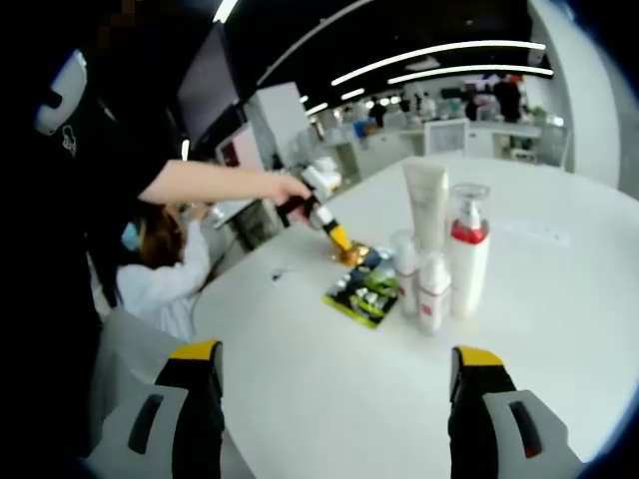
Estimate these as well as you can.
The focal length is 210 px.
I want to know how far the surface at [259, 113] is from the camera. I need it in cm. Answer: Somewhere near 370.1 cm.
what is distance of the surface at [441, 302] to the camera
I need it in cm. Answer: Roughly 19.7 cm from the viewpoint.
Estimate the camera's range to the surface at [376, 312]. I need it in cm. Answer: Approximately 29.0 cm.
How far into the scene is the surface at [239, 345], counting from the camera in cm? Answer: Somewhere near 31.6 cm.
